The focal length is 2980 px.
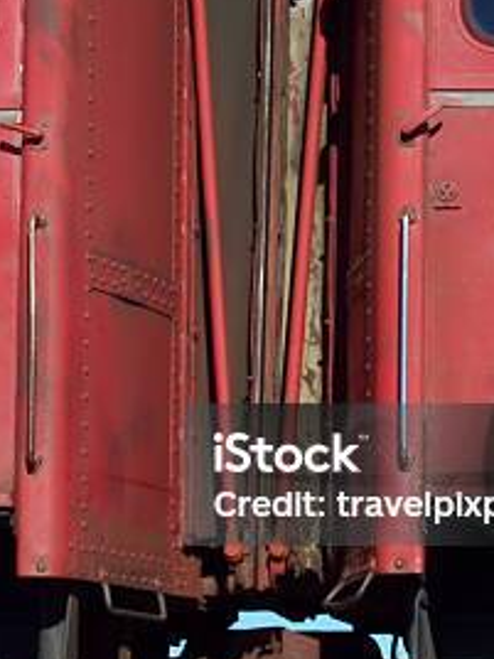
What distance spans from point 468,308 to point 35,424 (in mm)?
1290

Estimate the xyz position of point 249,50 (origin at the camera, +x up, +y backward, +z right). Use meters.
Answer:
(0.90, -9.60, 0.01)

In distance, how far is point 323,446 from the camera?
9.00 meters

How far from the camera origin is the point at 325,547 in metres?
9.05

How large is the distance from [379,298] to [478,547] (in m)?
0.77

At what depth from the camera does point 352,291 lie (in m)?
9.03

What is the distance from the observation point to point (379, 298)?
8.64 meters

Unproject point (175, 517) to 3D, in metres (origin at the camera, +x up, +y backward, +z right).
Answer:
(-0.57, -9.15, -0.22)

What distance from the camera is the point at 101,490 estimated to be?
8638 mm

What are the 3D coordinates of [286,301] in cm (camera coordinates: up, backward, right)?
(9, -929, 12)

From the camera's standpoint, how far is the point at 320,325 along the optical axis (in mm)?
9459

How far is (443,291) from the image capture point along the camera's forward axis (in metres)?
8.64

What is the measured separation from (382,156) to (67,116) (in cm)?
92

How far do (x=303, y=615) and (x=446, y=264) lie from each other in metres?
1.43

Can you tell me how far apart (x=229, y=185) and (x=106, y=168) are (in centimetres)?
71

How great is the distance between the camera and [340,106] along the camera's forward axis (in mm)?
9302

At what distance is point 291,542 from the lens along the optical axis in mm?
9107

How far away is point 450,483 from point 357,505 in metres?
0.33
